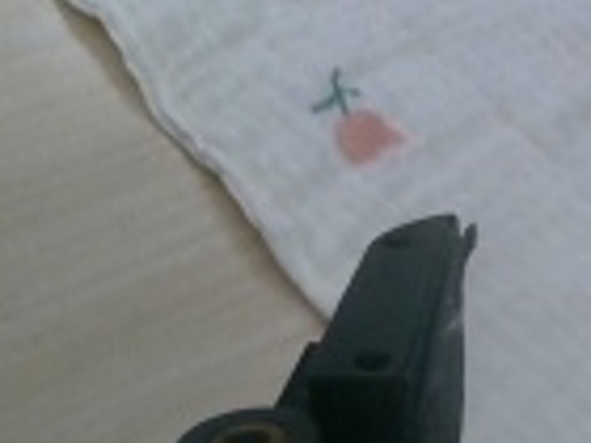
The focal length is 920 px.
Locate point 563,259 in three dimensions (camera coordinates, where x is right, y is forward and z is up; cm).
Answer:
(6.2, 20.6, -0.9)

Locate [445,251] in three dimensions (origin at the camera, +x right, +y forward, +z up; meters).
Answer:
(0.016, 0.096, -0.003)

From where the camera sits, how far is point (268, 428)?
0.074 m

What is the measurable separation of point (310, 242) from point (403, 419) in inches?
5.33

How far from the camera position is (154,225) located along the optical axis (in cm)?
20.9

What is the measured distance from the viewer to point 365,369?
0.075 metres

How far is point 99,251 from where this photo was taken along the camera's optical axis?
204mm

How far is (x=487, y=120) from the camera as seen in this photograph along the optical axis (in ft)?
0.762

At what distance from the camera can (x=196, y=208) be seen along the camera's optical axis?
212 mm

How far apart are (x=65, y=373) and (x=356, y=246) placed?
0.208 ft

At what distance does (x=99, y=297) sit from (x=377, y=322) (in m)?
0.124

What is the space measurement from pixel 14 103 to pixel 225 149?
4.8cm

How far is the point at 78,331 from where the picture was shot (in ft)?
0.633

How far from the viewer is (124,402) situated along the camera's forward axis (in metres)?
0.184

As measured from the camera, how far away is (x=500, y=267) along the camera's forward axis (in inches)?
8.04

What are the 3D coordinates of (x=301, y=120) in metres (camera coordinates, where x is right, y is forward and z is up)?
(0.003, 0.229, 0.025)

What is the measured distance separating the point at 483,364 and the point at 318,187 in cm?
5.7
